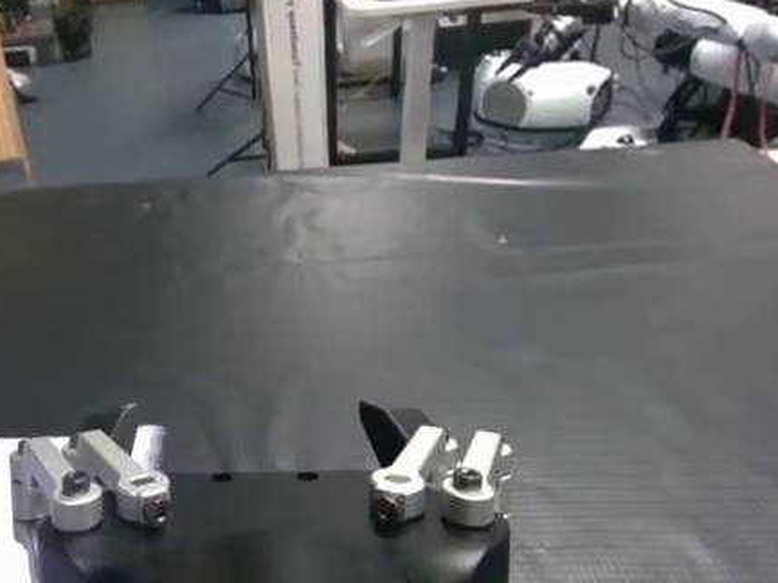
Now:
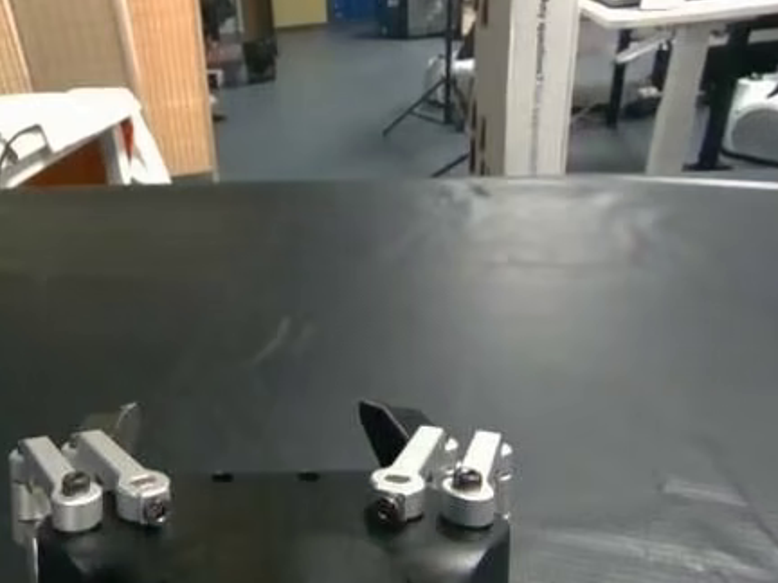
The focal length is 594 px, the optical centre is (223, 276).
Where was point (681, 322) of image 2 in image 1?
[301, 322]
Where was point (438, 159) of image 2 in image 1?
[241, 137]
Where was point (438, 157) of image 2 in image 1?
[243, 134]
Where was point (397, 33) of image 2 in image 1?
[210, 7]
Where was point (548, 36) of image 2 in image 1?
[298, 24]
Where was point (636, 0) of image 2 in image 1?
out of view
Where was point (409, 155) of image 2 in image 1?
[220, 131]
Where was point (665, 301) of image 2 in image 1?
[296, 301]
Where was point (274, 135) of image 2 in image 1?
[88, 116]
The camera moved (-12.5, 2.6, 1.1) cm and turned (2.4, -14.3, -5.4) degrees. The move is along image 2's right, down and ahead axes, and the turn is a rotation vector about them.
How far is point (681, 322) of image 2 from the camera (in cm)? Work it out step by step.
In image 1: (301, 322)
Lens distortion: small
Corrected for the turn = (301, 322) rotated by (-2.4, 14.3, 5.4) degrees = (454, 366)
Disparity in x = 454 - 681 = -227 px
Pixels from centre = 454 - 223 = 231 px
Depth = (focal length * move right - pixels from centre * move ahead) / disparity = (594 * (-12.5) - 231 * 1.1) / (-227) = (-7425 - 254.1) / (-227) = -7679.1 / (-227) = 33.8 cm
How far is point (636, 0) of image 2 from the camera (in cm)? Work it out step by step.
In image 1: out of view, so can't triangulate
Depth by eye: about 112.8 cm
